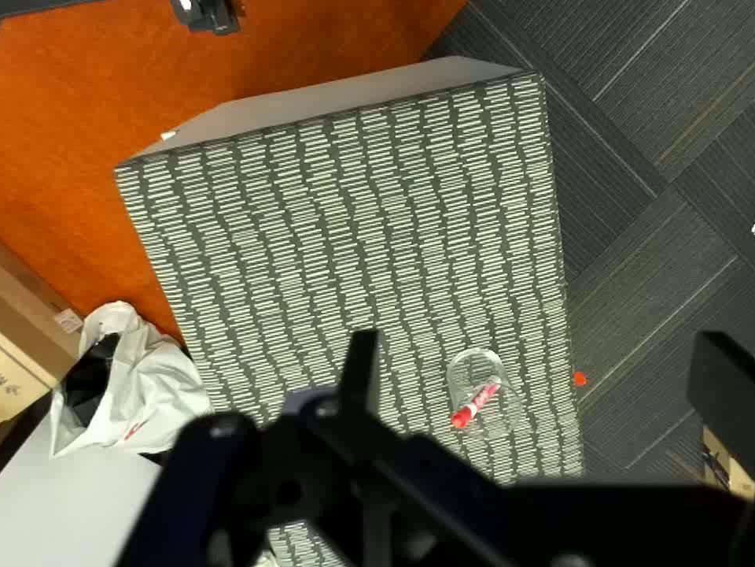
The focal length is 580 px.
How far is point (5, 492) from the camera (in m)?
1.050
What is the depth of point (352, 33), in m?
1.067
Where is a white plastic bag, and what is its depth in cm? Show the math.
Position in the image: (156, 398)
Opposite edges: (124, 302), (131, 451)
Size in the image = sqrt((131 - 124)**2 + (451 - 302)**2) = 149 px
Physical size ~ 31.9 cm
Depth = focal length * physical size / size in the image = 580 * 31.9 / 149 = 124.2 cm
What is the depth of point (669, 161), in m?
1.254
